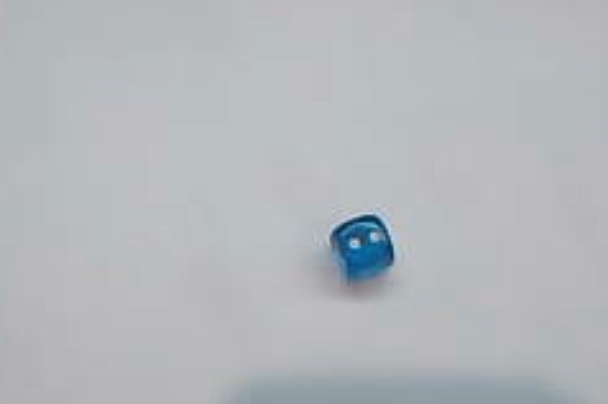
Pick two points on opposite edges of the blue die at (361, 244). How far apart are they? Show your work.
Physical size ~ 1.4 cm
Edges: (353, 218), (372, 276)
Size in pixels = sqrt((372 - 353)**2 + (276 - 218)**2) = 61 px
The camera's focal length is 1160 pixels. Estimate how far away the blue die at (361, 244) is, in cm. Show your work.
Depth = focal length * physical size / size in pixels = 1160 * 1.4 / 61 = 26.6 cm
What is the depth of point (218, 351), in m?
0.259
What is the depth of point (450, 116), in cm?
28.3
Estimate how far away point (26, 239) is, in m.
0.266
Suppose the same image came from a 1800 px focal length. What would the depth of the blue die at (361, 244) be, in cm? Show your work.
Depth = focal length * physical size / size in pixels = 1800 * 1.4 / 61 = 41.3 cm
